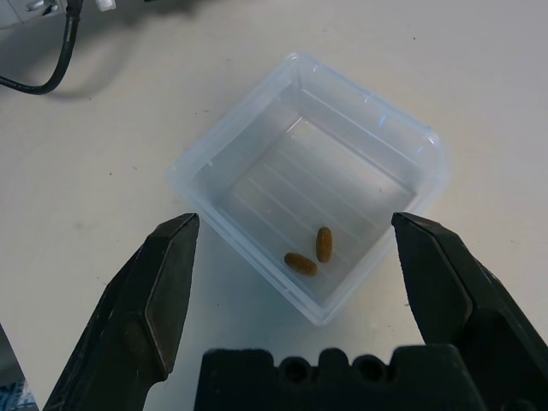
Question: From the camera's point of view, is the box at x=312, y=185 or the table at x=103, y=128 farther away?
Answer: The table

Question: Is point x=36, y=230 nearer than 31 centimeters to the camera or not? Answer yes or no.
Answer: Yes

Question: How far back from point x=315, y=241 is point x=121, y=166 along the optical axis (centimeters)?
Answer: 4.1 centimeters

